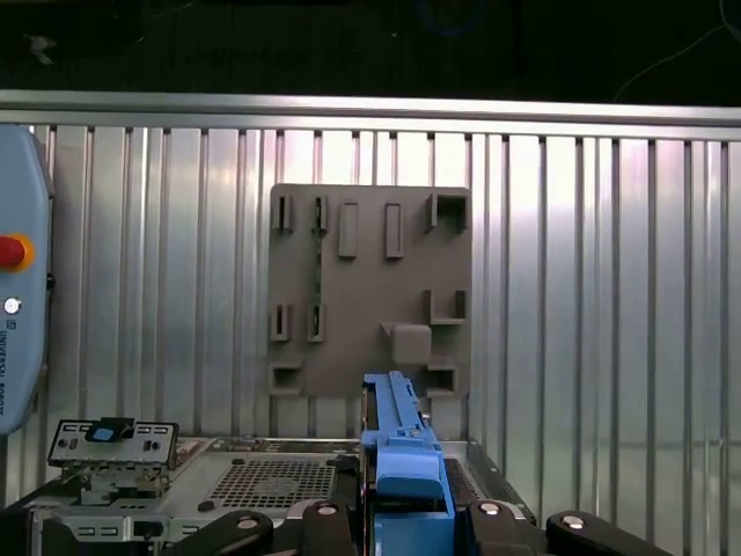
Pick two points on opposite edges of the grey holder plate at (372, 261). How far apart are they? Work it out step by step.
Real size ≈ 19.8 cm
Edges: (270, 290), (469, 292)
Apparent size = √((469 − 270)² + (292 − 290)²) = 199 px
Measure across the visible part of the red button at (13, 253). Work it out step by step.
Real size ≈ 2.7 cm
Edges: (13, 238), (13, 266)
Apparent size = 266 − 238 = 28 px
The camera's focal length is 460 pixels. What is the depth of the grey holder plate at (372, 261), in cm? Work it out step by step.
Distance from the camera = focal length × real size ÷ apparent size = 460 × 19.8 ÷ 199 = 45.8 cm
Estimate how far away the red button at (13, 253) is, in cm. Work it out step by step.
Distance from the camera = focal length × real size ÷ apparent size = 460 × 2.7 ÷ 28 = 44.4 cm
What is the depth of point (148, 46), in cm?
129.3
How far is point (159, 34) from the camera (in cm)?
129.5
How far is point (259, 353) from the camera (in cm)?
47.3
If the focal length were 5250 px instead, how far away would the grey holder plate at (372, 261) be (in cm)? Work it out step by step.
Distance from the camera = focal length × real size ÷ apparent size = 5250 × 19.8 ÷ 199 = 522.4 cm
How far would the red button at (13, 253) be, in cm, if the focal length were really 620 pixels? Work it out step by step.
Distance from the camera = focal length × real size ÷ apparent size = 620 × 2.7 ÷ 28 = 59.8 cm
